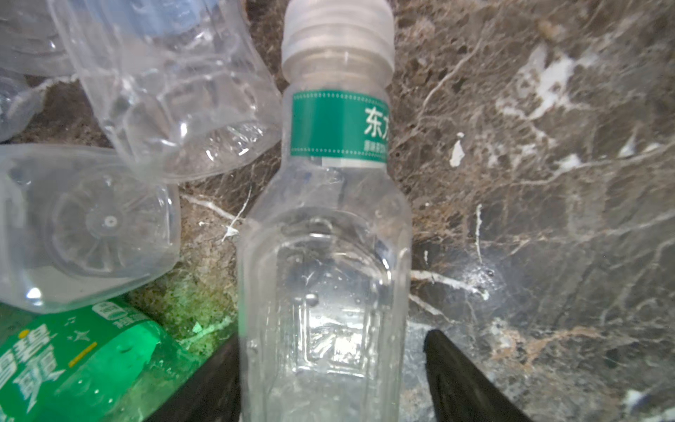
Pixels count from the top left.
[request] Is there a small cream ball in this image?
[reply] no
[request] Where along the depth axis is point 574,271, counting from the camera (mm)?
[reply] about 112 mm
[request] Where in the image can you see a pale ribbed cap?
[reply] 338,35
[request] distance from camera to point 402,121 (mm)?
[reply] about 115 mm
